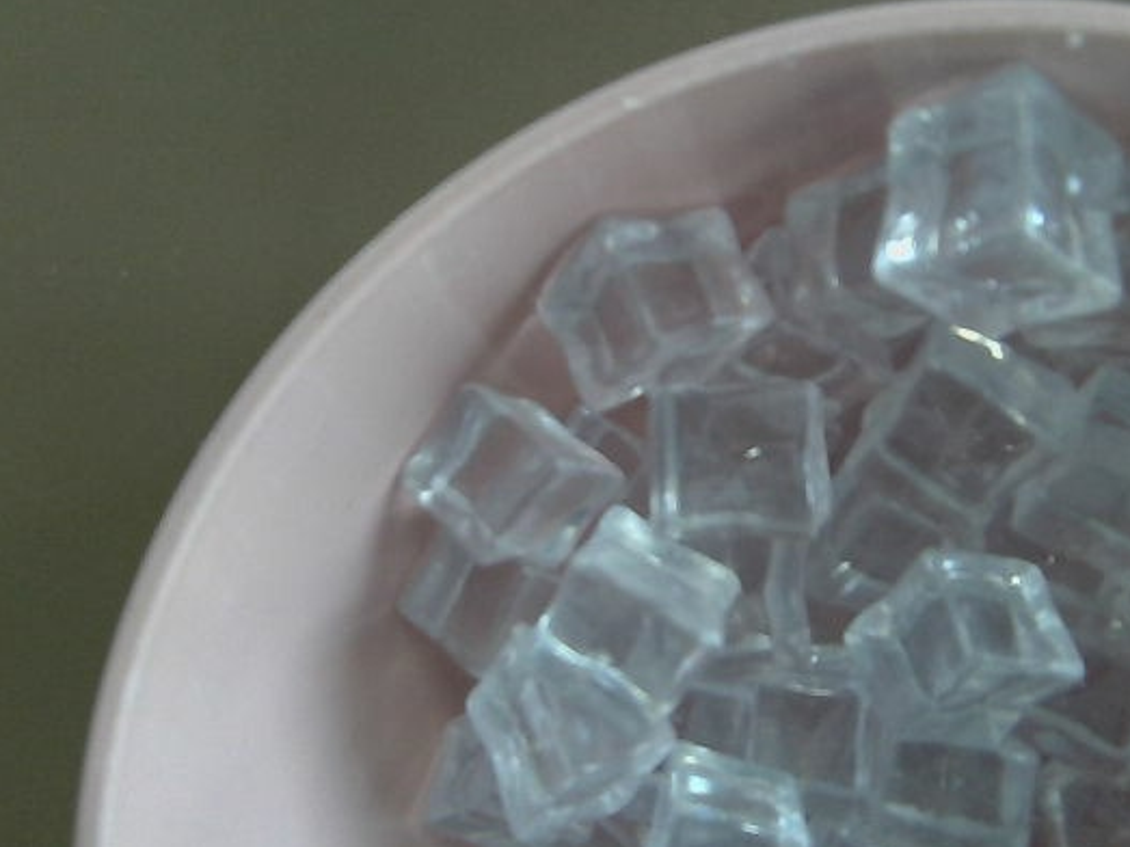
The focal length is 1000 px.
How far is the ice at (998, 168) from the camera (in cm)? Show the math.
Actual size ≈ 3.3 cm
Opposite edges: (996, 336), (1000, 72)
Size in pixels = √((1000 - 996)² + (336 - 72)²) = 264 px
Distance from the camera = focal length × actual size / size in pixels = 1000 × 3.3 / 264 = 12.5 cm
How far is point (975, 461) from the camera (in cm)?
14.5
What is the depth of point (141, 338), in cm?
20.8
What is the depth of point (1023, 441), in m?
0.142
